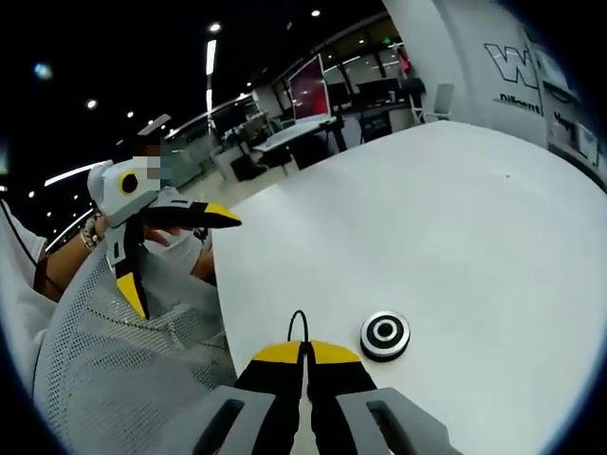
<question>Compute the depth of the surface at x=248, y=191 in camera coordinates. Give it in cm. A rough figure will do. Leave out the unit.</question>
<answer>295</answer>
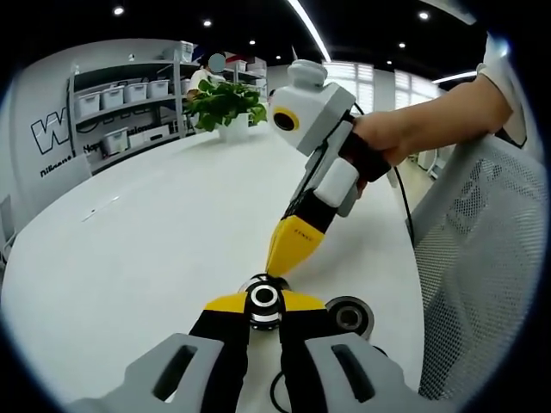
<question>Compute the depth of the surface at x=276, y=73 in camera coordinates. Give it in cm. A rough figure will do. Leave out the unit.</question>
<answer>461</answer>
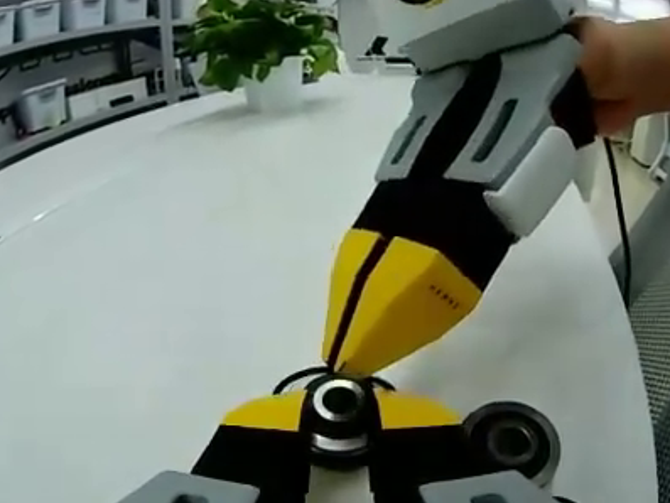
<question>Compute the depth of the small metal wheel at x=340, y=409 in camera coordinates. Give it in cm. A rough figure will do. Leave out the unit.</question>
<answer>13</answer>
